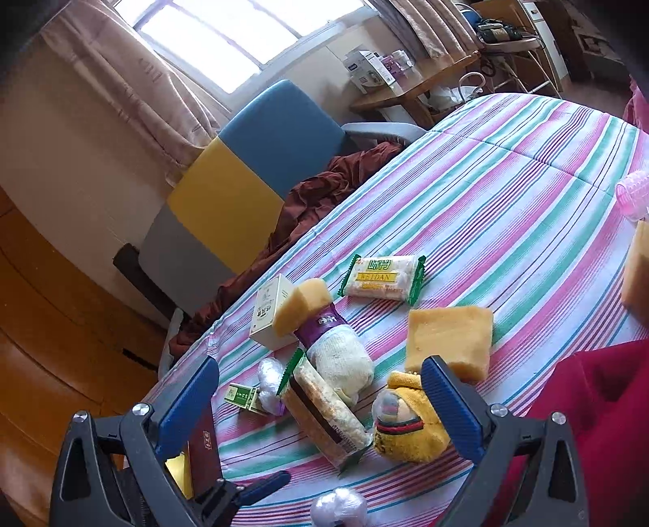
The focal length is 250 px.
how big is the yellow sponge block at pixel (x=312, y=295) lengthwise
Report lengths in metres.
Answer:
Probably 0.083 m.
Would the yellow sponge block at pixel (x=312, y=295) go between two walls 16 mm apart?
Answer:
no
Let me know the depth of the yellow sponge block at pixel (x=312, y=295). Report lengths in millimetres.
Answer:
286 mm.
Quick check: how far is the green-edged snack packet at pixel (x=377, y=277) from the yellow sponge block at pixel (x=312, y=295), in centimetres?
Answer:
Roughly 7.7 cm in a straight line.
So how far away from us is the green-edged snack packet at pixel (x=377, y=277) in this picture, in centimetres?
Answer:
27.6 cm or so.
